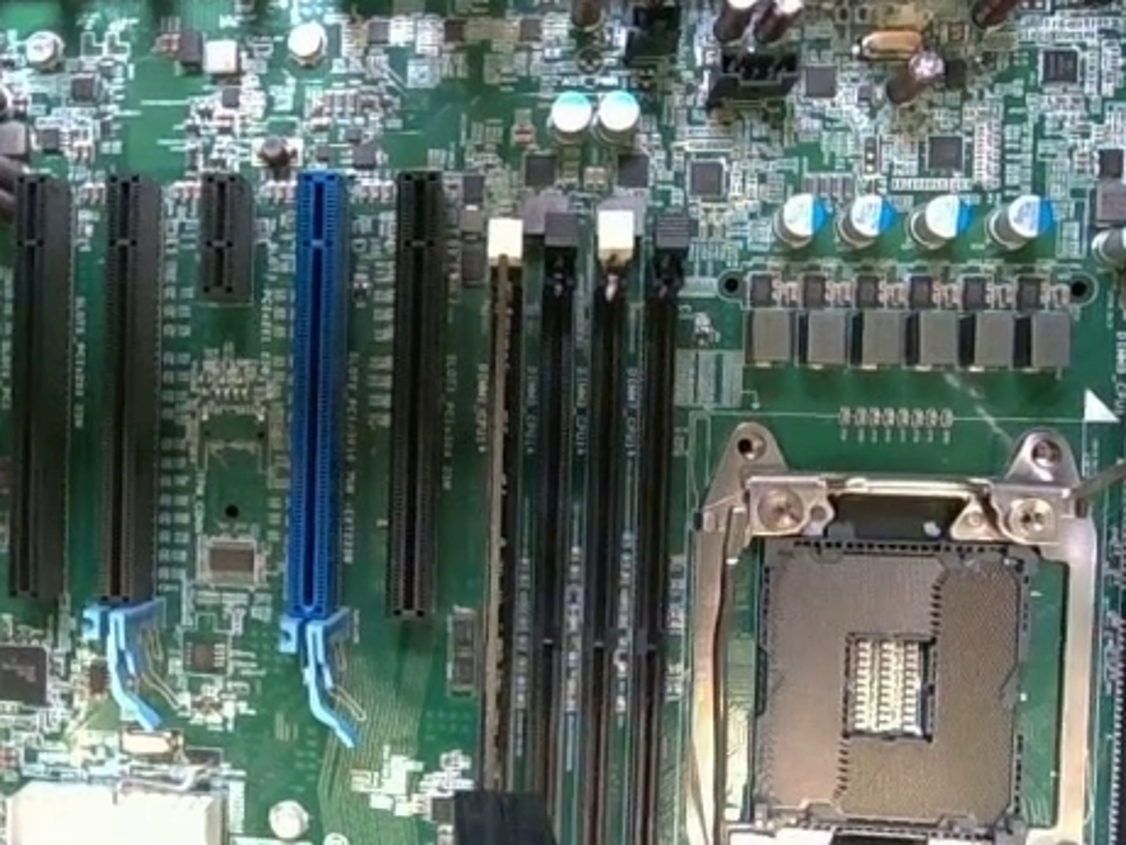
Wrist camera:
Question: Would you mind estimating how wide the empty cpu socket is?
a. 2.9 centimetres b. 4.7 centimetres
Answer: b

